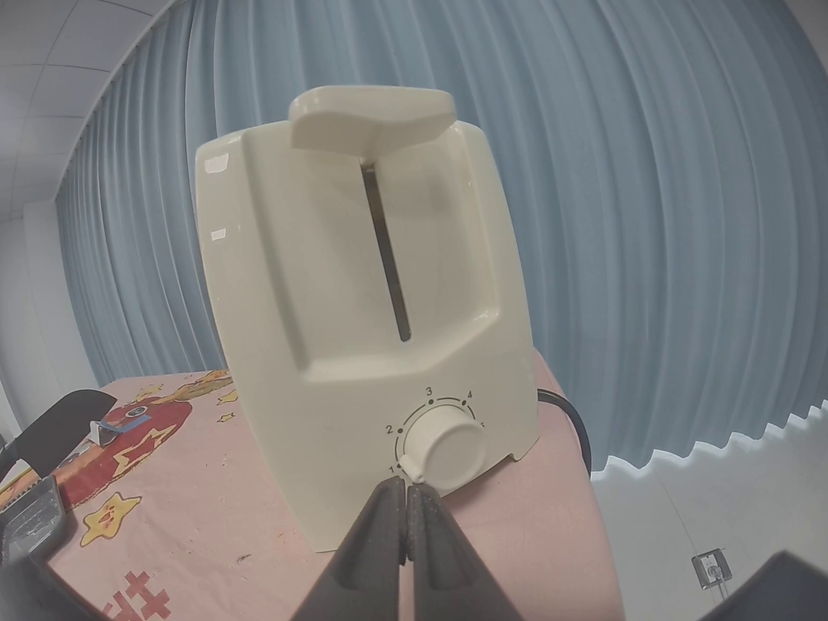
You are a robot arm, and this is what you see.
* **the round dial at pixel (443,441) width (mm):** 30
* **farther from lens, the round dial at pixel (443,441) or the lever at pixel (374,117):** round dial
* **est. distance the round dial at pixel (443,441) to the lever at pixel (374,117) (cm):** 9.5
